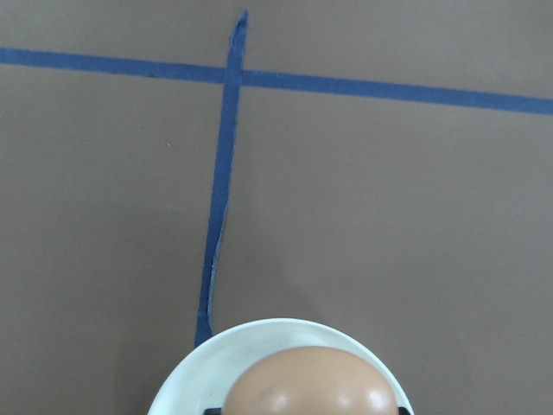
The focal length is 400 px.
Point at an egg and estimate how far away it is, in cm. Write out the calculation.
Location: (300, 380)
Edge pixels: (237, 380), (386, 380)
Size in the image = 386 - 237 = 149 px
Actual size ≈ 6.5 cm
Distance from the camera = focal length * actual size / size in the image = 400 * 6.5 / 149 = 17.4 cm
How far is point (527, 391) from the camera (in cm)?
22.1
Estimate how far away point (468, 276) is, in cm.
22.8
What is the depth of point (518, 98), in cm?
24.1
